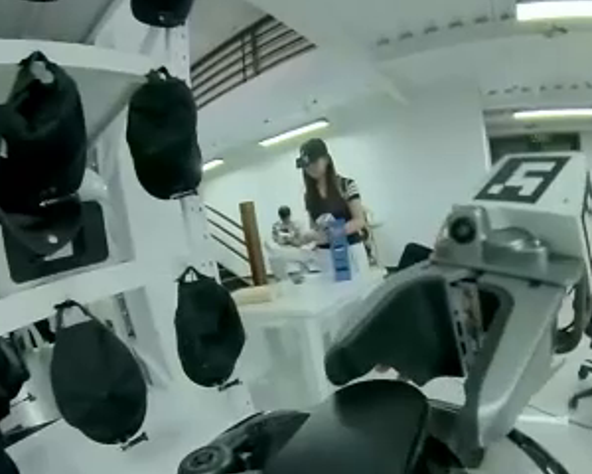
How much is the distance from the spot at (448, 58) to the knob seen at (354, 459)? I need it in m. Reply in plain English.
=> Roughly 4.09 metres in a straight line.
I want to know how far the knob seen at (354, 459) is from the camera. I need it in m. Reply in plain English.
=> Close to 0.08 metres.
Give me the depth of the spot at (452, 180). I need it in m. Reply in plain English.
=> Around 3.64 metres.
What's the distance to the spot at (448, 58) from the camera position? I need it in m. Reply in plain English.
=> It's roughly 3.11 metres from the lens.
Which object, the spot at (375, 129) or the spot at (338, 425), has more distance to the camera? Reply in plain English.
=> The more distant is the spot at (375, 129).
Where along the depth axis is the spot at (273, 170), counting from the camera? I need it in m. Reply in plain English.
=> Around 5.06 metres.
Give the depth of the spot at (249, 141) relative to the camera. I need it in m. Reply in plain English.
=> Depth: 5.25 metres.
At what distance from the camera does the spot at (218, 162) appear? I need it in m. Reply in plain English.
=> The spot at (218, 162) sits about 5.65 metres away.
